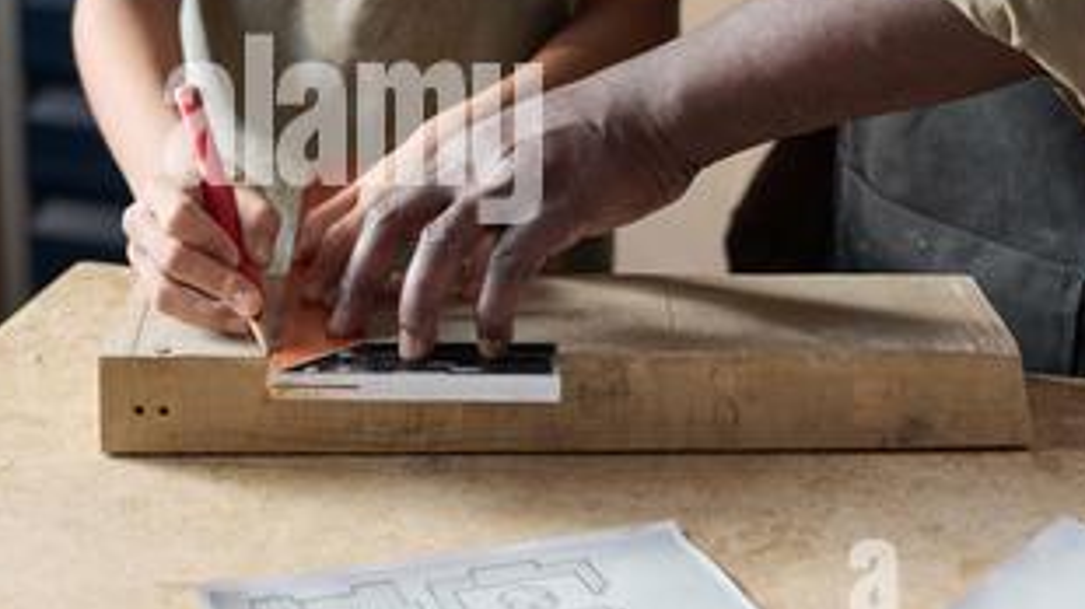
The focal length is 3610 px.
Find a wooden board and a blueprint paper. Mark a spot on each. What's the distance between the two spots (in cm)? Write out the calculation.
Wooden board: pixel (628, 376), depth: about 173.0 cm
Blueprint paper: pixel (509, 607), depth: about 159.8 cm
Offset across the image: about 11.4 cm
Depth offset = 173.0 - 159.8 = 13.2 cm
Total distance = sqrt(offset across the image^2 + depth offset^2) = sqrt(11.4^2 + 13.2^2) = 17.4 cm
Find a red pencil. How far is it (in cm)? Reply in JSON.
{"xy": [218, 190], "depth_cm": 179.8}
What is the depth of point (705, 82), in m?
1.750
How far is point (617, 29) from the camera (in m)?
2.035
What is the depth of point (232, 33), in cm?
209.4
